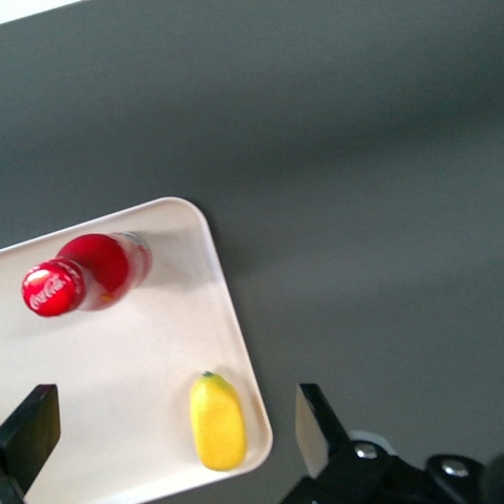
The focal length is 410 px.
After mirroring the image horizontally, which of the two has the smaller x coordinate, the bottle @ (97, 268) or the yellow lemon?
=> the yellow lemon
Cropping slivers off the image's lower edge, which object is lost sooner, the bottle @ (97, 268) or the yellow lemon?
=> the yellow lemon
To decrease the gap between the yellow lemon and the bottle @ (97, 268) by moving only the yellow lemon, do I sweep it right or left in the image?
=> left
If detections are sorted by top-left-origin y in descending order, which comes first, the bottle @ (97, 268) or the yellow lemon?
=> the yellow lemon
